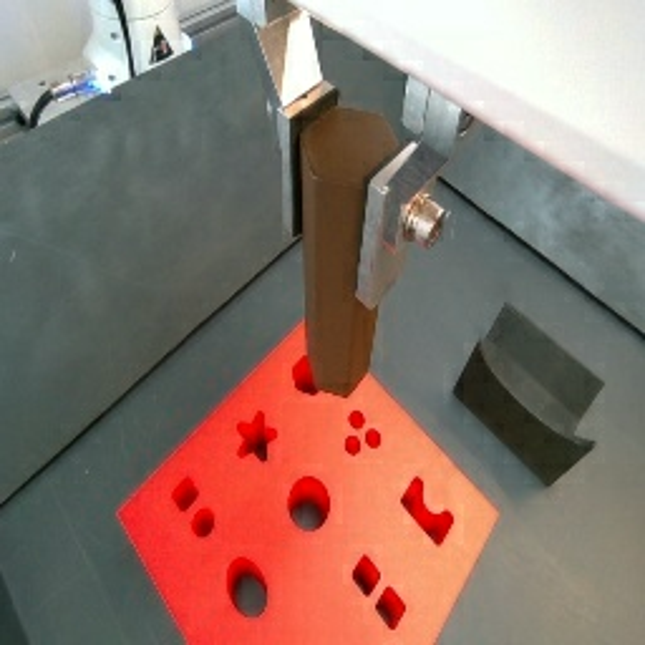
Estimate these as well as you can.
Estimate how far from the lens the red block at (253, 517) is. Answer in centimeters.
32.5
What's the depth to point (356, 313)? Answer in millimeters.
153
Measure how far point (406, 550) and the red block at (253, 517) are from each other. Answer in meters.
0.127
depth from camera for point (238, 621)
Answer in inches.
11.4
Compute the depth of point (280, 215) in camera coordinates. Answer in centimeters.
51.8
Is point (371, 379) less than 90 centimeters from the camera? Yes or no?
Yes
